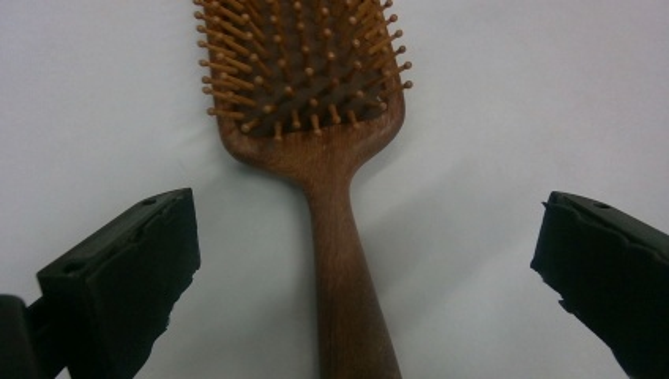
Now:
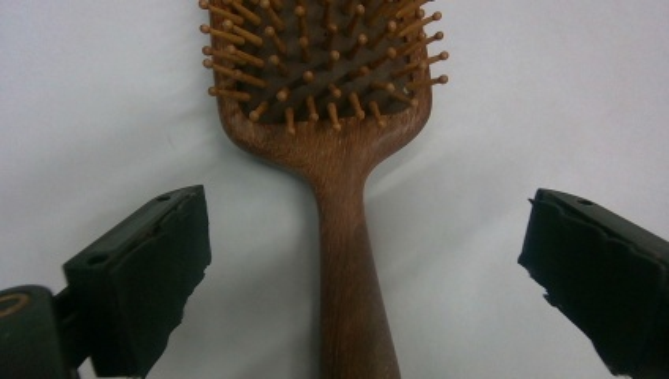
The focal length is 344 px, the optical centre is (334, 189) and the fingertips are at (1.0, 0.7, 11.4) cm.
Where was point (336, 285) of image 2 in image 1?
[329, 273]
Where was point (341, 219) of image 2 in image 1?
[329, 214]
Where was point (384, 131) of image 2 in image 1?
[363, 136]
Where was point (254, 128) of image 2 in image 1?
[249, 142]
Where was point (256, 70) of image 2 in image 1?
[248, 92]
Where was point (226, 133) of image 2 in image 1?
[225, 148]
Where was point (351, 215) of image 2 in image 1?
[338, 210]
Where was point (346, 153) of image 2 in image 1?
[330, 157]
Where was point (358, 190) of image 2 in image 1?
[344, 188]
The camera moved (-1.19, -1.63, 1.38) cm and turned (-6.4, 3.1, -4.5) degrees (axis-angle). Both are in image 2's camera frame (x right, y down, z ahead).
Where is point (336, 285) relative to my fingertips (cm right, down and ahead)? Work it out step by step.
In image 1: (329, 273)
Lens distortion: small
With the camera's turn undone = (329, 273) rotated by (6.4, -3.1, 4.5) degrees = (306, 232)
Shift in y = 232 - 285 = -53 px
Pixels from centre = 232 - 189 = 43 px
Depth = (focal length * move down - pixels from centre * move ahead) / shift = (344 * (-1.63) - 43 * 1.38) / (-53) = (-560.72 - 59.34) / (-53) = -620.06 / (-53) = 11.7 cm
Right of the camera = (x - centre x) * depth / focal length = (336 - 334) * 11.7 / 344 = 0.1 cm
Down from the camera = (y - centre y) * depth / focal length = (285 - 189) * 11.7 / 344 = 3.3 cm
Offset = (right, down, depth) - fingertips = (0.1, 3.3, 11.7) - (1.0, 0.7, 11.4) = (-0.9, 2.6, 0.3) cm
Between the fingers? no
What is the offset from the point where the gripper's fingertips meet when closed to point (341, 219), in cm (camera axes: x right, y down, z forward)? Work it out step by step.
In image 1: (329, 214)
Lens distortion: small
With the camera's turn undone = (329, 214) rotated by (6.4, -3.1, 4.5) degrees = (310, 174)
Shift in y = 174 - 219 = -45 px
Pixels from centre = 174 - 189 = -15 px
Depth = (focal length * move down - pixels from centre * move ahead) / shift = (344 * (-1.63) - (-15) * 1.38) / (-45) = (-560.72 - (-20.7)) / (-45) = -540.02 / (-45) = 12.0 cm
Right of the camera = (x - centre x) * depth / focal length = (341 - 334) * 12.0 / 344 = 0.2 cm
Down from the camera = (y - centre y) * depth / focal length = (219 - 189) * 12.0 / 344 = 1.0 cm
Offset = (right, down, depth) - fingertips = (0.2, 1.0, 12.0) - (1.0, 0.7, 11.4) = (-0.8, 0.3, 0.6) cm
Between the fingers? maybe
